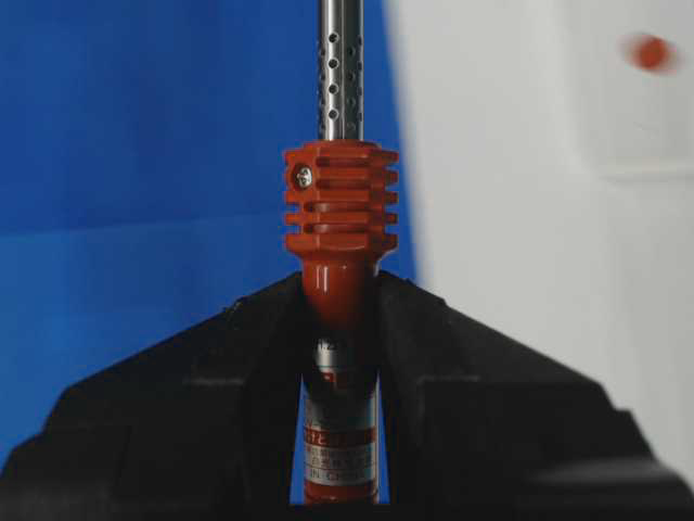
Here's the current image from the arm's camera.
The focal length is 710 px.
Locate the soldering iron with one point. Return JSON.
Answer: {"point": [339, 206]}
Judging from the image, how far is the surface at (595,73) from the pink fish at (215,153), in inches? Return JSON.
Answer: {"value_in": null}
I need to know which of the surface at (560,173) and the surface at (385,179) is farther from the camera. Return JSON.
Answer: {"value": "surface at (560,173)"}
How far away does the surface at (604,471) sit from the point where this was shot, in inches? Return JSON.
Answer: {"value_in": 2.7}
